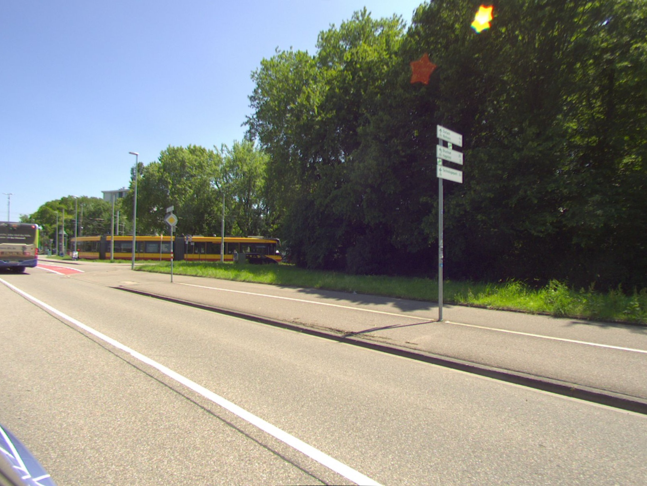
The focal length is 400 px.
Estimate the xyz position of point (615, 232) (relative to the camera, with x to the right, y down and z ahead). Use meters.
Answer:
(10.88, -0.40, 14.92)

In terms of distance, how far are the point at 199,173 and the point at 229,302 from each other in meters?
65.9

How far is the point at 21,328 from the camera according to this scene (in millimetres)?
7765

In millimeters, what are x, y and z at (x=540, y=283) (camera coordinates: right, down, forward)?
(9927, 1802, 18344)

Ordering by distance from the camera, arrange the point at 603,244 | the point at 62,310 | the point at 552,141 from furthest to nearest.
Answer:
1. the point at 603,244
2. the point at 552,141
3. the point at 62,310

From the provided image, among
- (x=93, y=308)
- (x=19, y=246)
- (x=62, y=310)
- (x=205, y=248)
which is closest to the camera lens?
(x=62, y=310)

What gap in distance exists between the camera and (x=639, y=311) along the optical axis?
789 centimetres

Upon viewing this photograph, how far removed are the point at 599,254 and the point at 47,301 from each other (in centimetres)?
1902

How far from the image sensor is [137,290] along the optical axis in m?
15.9

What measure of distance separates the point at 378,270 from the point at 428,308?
14.2 meters

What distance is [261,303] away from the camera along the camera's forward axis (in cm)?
1144

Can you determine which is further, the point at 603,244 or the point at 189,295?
the point at 603,244

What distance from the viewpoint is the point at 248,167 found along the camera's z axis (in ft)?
206

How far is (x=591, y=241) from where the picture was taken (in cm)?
1379

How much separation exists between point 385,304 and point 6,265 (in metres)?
24.4

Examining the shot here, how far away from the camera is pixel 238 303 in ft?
38.2

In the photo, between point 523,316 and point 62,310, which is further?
point 62,310

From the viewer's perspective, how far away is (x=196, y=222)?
221 feet

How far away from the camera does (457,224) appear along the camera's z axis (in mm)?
14457

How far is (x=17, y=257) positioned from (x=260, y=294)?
19.6 meters

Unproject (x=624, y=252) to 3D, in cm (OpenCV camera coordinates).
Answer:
(1068, 32, 1416)

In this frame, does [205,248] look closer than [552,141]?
No

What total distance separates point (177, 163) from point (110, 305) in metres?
58.7
